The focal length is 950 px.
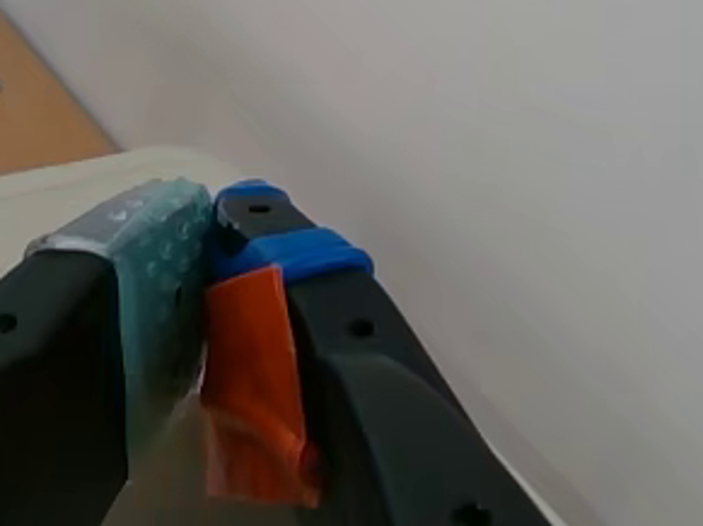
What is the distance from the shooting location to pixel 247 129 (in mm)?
831

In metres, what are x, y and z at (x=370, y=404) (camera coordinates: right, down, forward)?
(0.001, 0.012, 0.080)

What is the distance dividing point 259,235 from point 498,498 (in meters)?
0.051

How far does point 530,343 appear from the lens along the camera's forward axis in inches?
27.48

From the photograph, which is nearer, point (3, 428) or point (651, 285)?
point (3, 428)

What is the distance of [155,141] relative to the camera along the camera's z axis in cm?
92.0

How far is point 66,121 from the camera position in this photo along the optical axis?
959mm

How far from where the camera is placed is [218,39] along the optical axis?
0.823 metres

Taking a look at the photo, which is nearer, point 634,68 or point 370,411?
point 370,411

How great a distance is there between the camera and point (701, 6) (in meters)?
0.553

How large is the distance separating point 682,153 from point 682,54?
0.060 metres

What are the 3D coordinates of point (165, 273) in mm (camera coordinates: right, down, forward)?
(-23, 1, 115)

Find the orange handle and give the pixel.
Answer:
(257, 418)

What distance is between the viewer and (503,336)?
71.1 centimetres

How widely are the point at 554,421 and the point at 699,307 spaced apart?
0.147 m

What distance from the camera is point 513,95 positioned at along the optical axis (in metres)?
0.651

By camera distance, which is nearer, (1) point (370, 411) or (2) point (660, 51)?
(1) point (370, 411)
